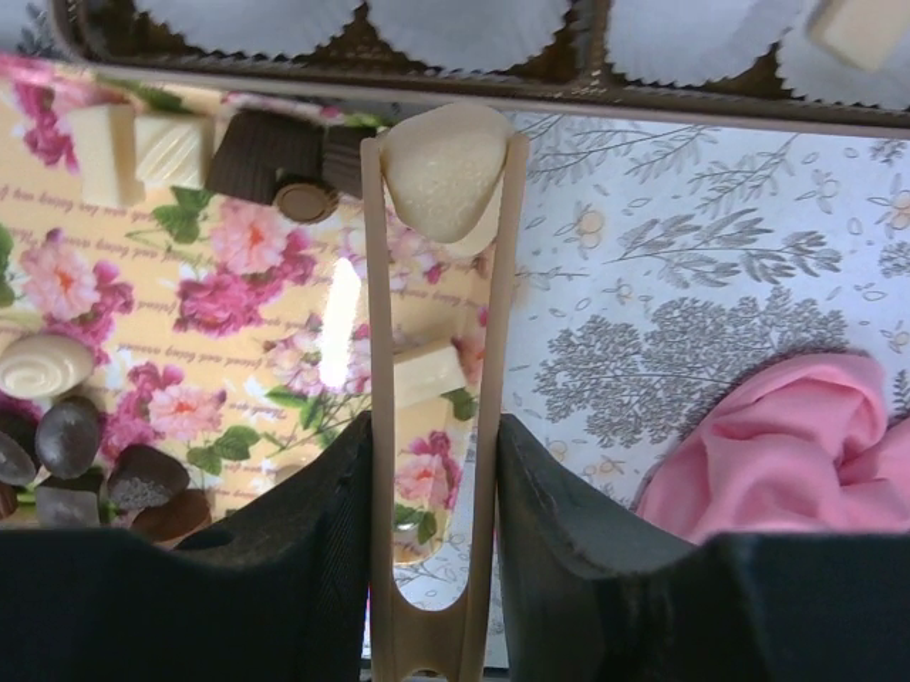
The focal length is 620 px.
<question>how far forward must the claw go to be level with the floral tray near (246, 272)
Report lengths in mm.</question>
<answer>107</answer>
<question>For alignment with the floral tray near (246, 272), would you move the gripper left or right?</question>
<answer>left</answer>
